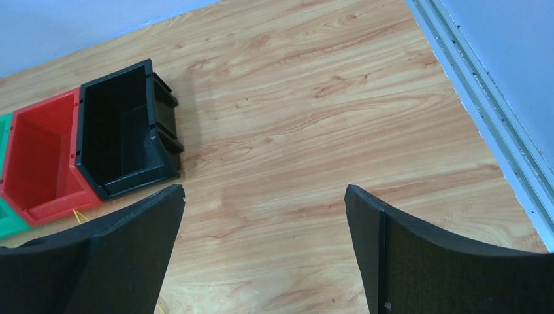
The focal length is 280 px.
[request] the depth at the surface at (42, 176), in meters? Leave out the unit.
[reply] 0.440
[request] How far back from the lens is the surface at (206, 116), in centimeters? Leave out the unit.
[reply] 45.1
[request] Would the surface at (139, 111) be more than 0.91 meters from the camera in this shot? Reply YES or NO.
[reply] NO
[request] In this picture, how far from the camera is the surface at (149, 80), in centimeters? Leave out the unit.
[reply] 39.8
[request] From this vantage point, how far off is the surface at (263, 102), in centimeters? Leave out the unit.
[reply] 43.5
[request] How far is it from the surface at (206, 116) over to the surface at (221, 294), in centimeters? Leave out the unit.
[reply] 26.1
